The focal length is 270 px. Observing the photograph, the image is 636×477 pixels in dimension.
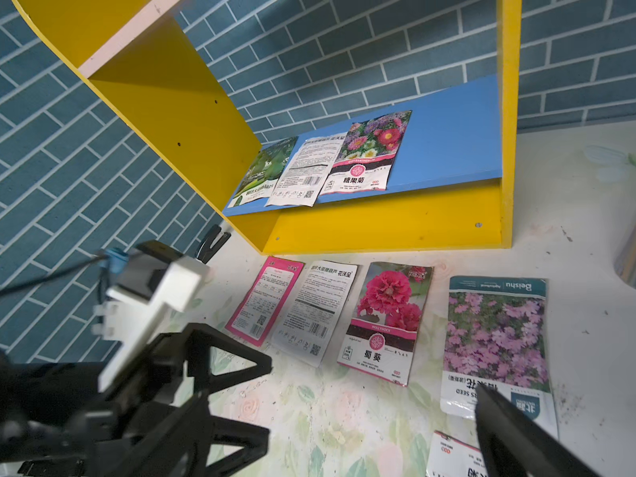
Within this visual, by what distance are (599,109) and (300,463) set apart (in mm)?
717

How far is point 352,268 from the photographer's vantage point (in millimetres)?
493

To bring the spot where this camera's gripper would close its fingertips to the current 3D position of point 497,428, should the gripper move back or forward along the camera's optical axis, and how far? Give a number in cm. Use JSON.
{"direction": "back", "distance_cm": 2.2}

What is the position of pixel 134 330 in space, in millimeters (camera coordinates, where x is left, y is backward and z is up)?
(118, -180, -56)

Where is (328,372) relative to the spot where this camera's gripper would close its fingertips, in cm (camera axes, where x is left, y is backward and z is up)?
(-1.0, -31.1, -13.7)

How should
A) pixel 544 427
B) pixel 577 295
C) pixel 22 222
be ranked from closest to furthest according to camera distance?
1. pixel 544 427
2. pixel 577 295
3. pixel 22 222

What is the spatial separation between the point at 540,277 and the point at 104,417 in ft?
1.49

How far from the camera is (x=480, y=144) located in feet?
1.06

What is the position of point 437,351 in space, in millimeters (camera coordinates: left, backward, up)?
(-161, -345, -142)

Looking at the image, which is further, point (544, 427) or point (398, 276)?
point (398, 276)

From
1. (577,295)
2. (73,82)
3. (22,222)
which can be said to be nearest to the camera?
(577,295)

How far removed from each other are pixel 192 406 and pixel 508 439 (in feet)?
0.31

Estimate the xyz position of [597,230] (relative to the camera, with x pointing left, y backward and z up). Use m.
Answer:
(-0.372, -0.332, 0.010)

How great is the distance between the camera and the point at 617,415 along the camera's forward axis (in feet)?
0.76

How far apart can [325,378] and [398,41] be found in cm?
57.9

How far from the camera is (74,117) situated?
2.136 ft

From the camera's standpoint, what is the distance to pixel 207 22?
681 millimetres

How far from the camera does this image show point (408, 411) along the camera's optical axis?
0.32 meters

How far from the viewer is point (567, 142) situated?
42.9cm

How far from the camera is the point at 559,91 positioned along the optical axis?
0.45 meters

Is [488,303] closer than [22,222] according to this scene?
Yes

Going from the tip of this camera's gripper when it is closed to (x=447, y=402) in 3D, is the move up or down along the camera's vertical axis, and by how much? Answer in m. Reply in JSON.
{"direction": "down", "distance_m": 0.129}

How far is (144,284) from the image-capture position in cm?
18.1

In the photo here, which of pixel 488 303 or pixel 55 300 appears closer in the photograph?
pixel 488 303

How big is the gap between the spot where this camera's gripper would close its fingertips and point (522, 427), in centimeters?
5.5

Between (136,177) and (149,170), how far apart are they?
0.128ft

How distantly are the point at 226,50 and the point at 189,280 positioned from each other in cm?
73.5
